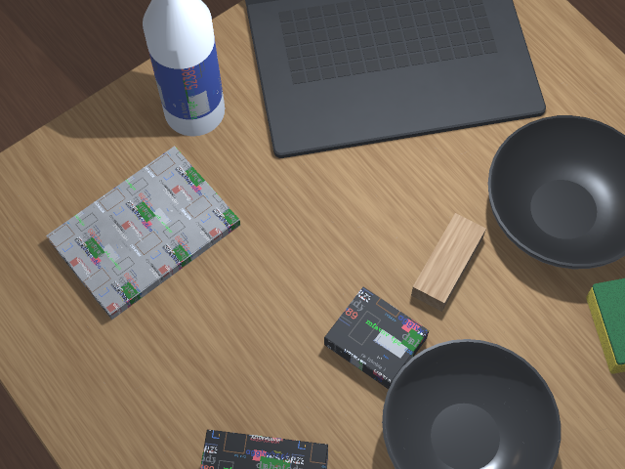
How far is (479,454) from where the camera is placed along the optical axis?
1.201 meters

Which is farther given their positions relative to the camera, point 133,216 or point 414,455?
point 133,216

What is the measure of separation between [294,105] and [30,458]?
0.874 m

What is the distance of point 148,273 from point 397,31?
0.449 meters

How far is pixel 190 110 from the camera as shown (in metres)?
1.319

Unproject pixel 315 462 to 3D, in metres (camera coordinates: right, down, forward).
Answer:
(0.003, 0.231, 1.123)

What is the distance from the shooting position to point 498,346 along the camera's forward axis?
119.5cm

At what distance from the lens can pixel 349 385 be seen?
4.063 feet

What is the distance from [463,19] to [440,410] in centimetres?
51.8

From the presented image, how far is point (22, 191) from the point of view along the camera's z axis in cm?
134.3

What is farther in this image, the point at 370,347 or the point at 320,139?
the point at 320,139

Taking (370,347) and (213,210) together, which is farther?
(213,210)

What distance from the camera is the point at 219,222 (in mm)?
1305

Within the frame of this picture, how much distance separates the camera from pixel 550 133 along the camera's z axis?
1.332 metres

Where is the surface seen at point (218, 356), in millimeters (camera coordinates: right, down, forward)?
(-107, 137, 1254)

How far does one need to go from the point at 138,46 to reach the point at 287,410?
1208 millimetres

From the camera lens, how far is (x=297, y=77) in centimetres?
139.3
